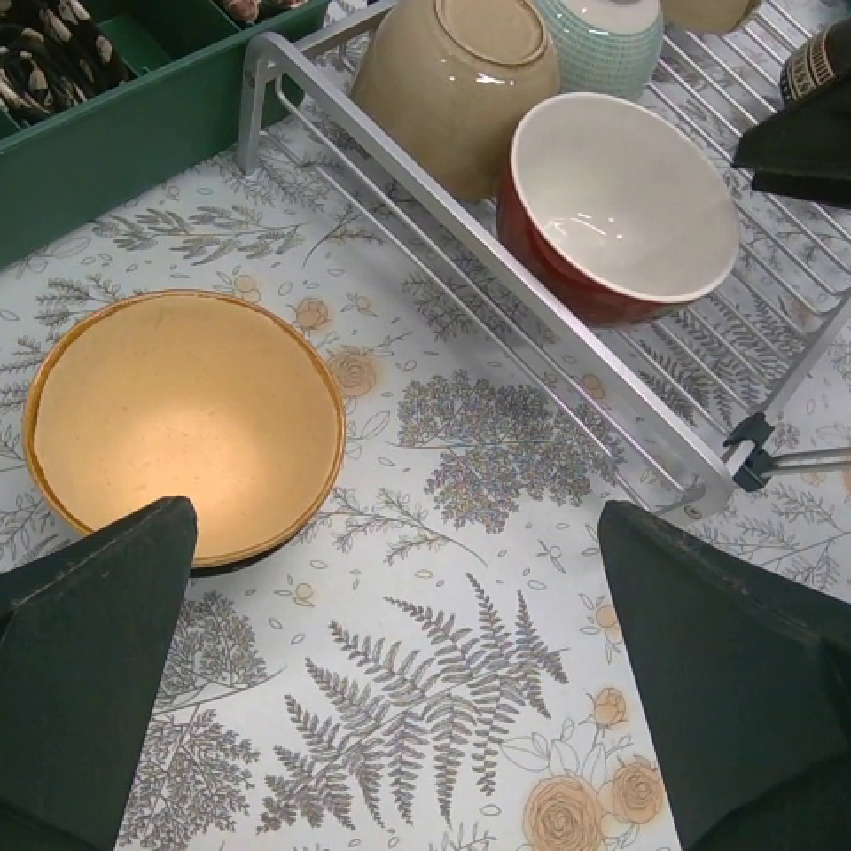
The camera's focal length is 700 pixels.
the red bowl seen at (619, 213) lateral position vs fingertips: right 10.9 centimetres
L/R offset from the fingertips to the dish rack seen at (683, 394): right 16.7 centimetres
the beige flower-embossed bowl seen at (190, 394) side-to-side offset relative to the gripper: left 9.3 centimetres
sensor-to-beige flower-embossed bowl seen at (190, 394) distance: 30.6 centimetres
end effector to the dish rack axial: 20.0 centimetres
